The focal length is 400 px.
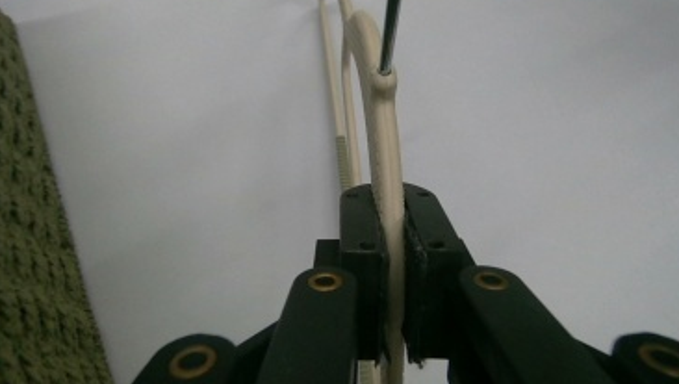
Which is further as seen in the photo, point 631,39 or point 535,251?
point 631,39

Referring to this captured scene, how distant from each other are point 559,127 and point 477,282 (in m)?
0.233

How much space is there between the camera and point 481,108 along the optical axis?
26.3 cm

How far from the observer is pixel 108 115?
24.5cm

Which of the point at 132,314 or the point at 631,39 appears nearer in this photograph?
the point at 132,314

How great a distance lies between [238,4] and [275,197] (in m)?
0.167

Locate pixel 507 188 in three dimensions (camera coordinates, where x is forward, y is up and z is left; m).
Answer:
(0.234, 0.002, -0.098)

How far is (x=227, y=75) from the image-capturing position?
26.6cm

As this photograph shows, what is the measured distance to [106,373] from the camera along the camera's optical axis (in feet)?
0.555

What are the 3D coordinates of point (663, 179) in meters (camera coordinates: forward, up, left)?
(0.243, 0.008, -0.199)

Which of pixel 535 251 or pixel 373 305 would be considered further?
pixel 535 251

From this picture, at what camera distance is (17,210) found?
161 millimetres

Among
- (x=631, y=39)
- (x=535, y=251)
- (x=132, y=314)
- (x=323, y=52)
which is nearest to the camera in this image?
(x=132, y=314)

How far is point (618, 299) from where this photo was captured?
8.05 inches

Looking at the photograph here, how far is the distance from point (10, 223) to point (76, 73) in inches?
5.79

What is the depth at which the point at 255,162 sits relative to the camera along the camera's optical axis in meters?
0.234

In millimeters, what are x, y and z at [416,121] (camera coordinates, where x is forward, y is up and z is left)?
(255, 45, -49)

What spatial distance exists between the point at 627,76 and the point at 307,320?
0.326 metres

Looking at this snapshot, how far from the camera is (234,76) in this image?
26.5 cm

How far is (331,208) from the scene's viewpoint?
8.71 inches

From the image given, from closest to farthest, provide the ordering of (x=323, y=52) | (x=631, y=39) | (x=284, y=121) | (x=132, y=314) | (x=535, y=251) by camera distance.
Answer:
1. (x=132, y=314)
2. (x=535, y=251)
3. (x=284, y=121)
4. (x=323, y=52)
5. (x=631, y=39)

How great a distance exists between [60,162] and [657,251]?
33.7 cm

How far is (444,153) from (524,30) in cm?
14.0
